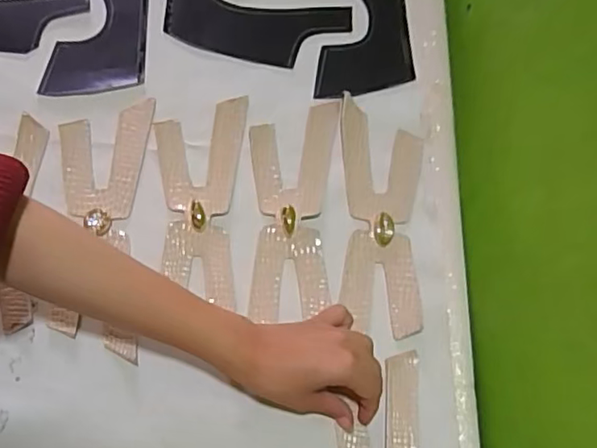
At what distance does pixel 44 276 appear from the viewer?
0.362m

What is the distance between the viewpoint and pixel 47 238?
0.358 m

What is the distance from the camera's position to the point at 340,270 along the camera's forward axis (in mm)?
529

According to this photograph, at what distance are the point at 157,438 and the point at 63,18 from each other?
40.8 centimetres

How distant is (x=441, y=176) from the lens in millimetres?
582

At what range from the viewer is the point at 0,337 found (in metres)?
0.438

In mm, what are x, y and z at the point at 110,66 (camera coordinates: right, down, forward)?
(-180, -150, 543)

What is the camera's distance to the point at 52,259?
0.360 m

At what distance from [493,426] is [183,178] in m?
0.368

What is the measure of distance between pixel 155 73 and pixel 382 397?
361 millimetres

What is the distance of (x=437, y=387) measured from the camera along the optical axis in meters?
0.503

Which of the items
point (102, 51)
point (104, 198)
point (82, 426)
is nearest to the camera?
point (82, 426)

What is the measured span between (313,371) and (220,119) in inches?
10.04

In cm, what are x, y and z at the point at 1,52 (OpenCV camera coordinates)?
(-28.4, -16.5, 52.9)

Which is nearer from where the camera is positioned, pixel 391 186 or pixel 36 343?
pixel 36 343

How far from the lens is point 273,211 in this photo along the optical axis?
0.528 metres

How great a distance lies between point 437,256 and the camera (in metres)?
0.552

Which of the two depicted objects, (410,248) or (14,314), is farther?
(410,248)

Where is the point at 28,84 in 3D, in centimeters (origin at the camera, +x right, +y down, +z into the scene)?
(-25.4, -13.2, 52.2)

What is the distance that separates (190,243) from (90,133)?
14.2 cm

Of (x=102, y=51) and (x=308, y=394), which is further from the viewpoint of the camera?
(x=102, y=51)

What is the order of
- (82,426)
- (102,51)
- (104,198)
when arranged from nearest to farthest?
(82,426) < (104,198) < (102,51)

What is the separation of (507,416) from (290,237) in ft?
0.833
